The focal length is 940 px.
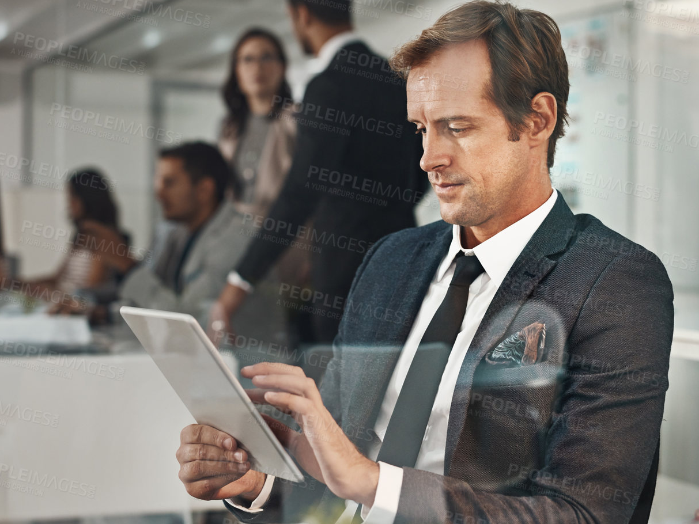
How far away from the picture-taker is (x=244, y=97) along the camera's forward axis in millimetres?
3269

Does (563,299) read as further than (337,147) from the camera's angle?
No

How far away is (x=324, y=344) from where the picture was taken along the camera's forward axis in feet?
5.77

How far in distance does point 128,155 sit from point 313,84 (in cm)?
313

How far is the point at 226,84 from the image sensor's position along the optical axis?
341 centimetres

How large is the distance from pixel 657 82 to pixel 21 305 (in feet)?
6.62

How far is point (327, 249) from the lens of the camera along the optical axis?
239 centimetres

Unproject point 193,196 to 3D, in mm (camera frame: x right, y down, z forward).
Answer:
(-525, -220, 3127)

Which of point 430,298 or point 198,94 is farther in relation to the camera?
point 198,94

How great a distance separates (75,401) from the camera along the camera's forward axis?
7.78 ft

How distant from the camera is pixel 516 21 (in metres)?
1.12

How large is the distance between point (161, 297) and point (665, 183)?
1.50m

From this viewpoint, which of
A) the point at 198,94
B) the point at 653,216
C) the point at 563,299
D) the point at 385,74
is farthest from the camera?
the point at 198,94

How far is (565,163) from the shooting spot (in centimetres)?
143

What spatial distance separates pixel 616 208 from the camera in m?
2.48

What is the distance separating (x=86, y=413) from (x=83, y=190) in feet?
6.96

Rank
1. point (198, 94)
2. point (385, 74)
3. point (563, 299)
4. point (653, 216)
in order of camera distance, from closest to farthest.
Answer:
point (563, 299) → point (385, 74) → point (653, 216) → point (198, 94)

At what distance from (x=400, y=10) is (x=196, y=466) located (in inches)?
109

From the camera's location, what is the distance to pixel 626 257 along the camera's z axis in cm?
108

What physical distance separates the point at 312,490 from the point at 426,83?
0.52m

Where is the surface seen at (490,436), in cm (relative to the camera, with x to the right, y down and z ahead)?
(16, 20, 111)

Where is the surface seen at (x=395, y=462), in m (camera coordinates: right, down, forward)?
(0.06, 0.25, 1.16)

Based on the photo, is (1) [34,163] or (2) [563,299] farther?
(1) [34,163]
